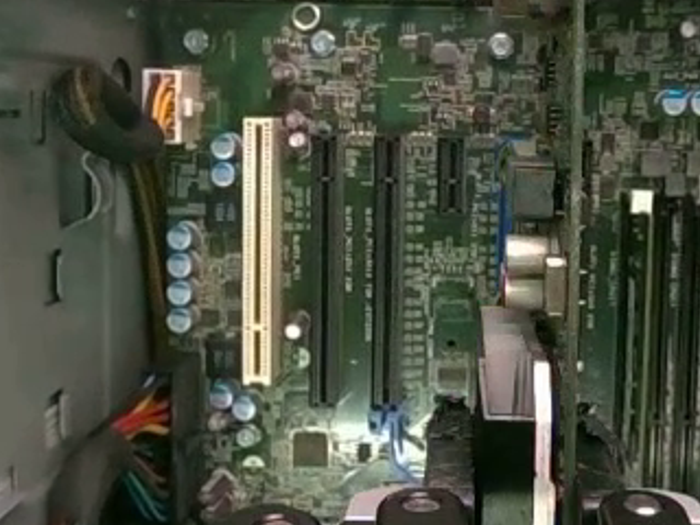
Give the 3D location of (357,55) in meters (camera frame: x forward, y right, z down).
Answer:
(0.280, 0.003, -0.068)

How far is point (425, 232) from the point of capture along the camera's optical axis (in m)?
0.28

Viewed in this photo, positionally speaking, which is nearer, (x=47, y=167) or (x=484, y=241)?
(x=47, y=167)

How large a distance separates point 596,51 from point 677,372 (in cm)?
11.0

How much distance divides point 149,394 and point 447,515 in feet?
0.60

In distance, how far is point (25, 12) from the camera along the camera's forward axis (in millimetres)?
218

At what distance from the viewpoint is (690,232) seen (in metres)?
0.27

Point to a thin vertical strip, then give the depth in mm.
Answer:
(517, 423), 131 mm

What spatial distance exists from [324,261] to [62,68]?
3.93 inches

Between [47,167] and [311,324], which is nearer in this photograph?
[47,167]

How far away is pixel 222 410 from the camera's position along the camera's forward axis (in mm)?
300

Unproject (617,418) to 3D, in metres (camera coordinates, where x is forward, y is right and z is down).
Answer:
(0.284, 0.089, 0.052)

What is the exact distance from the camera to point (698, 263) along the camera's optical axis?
26.9 cm

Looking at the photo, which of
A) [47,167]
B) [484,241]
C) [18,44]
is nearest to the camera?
[18,44]

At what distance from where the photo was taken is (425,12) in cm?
27.5

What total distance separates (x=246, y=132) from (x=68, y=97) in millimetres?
61

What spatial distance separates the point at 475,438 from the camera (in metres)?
0.14

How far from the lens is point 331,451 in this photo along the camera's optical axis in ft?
0.99
